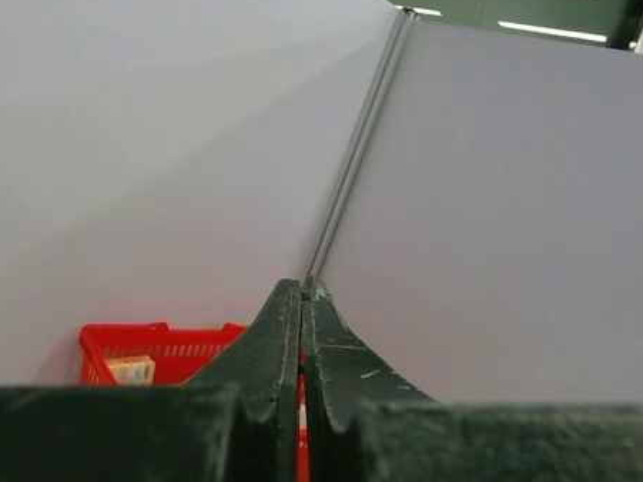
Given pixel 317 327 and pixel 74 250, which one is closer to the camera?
pixel 317 327

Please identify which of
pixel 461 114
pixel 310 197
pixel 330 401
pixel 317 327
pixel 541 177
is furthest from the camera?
pixel 310 197

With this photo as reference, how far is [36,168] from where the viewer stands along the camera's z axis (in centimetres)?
73.6

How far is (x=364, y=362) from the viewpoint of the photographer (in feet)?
0.29

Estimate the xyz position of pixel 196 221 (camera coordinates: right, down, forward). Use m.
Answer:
(-0.220, -0.034, 0.966)

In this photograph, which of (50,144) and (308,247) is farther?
(308,247)

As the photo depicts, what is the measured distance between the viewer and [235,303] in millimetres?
1116

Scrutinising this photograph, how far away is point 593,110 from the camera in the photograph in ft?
2.89

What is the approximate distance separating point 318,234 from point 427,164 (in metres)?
0.29

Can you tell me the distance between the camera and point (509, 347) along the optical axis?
37.27 inches

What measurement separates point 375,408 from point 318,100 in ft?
3.49

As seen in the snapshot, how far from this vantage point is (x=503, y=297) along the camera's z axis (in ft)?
3.15

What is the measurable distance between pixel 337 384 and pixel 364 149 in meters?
1.11

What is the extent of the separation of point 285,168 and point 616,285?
1.945 ft

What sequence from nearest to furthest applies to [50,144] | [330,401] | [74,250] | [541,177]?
[330,401]
[50,144]
[74,250]
[541,177]

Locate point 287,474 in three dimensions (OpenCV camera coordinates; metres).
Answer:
(-0.004, 0.026, 0.062)

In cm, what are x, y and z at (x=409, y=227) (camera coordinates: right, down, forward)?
(17.0, -2.7, 109.0)

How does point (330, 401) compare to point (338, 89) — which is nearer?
point (330, 401)

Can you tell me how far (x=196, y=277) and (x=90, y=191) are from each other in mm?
276

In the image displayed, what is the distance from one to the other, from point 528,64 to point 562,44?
0.198 feet

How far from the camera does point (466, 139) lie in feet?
3.35

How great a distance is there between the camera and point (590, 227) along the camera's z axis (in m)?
0.87

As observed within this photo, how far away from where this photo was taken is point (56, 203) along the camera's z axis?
2.539 ft
